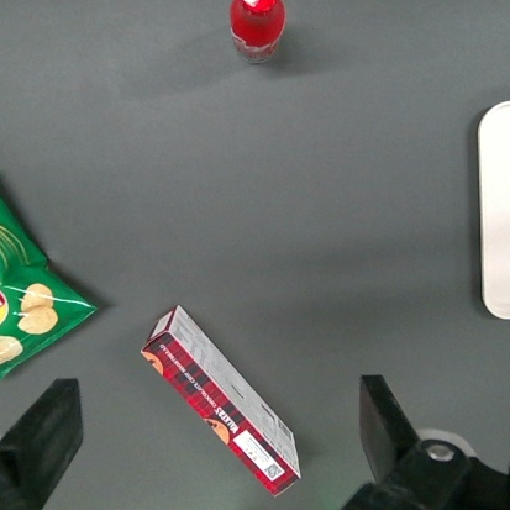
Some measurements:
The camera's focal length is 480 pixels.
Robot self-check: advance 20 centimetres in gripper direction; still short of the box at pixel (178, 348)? Yes.
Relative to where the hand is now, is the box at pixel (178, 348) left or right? Left, that's it.
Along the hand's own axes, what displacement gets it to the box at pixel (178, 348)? It's 6.6 centimetres to the left, 14.2 centimetres down and 34.3 centimetres forward.
